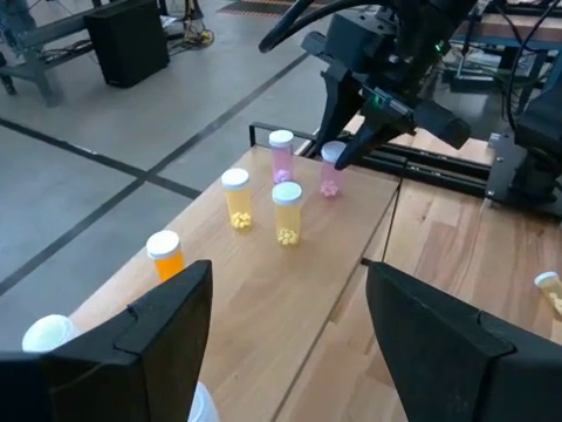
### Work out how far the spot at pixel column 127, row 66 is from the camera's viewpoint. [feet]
The spot at pixel column 127, row 66 sits about 10 feet away.

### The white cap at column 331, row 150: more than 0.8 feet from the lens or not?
yes

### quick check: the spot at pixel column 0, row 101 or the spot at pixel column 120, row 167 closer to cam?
The spot at pixel column 120, row 167 sits closer.

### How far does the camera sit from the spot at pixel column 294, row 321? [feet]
1 foot.

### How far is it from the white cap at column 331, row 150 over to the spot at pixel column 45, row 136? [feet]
My estimate is 9 feet.

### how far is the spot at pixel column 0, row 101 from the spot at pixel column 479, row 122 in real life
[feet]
It comes to 12 feet.

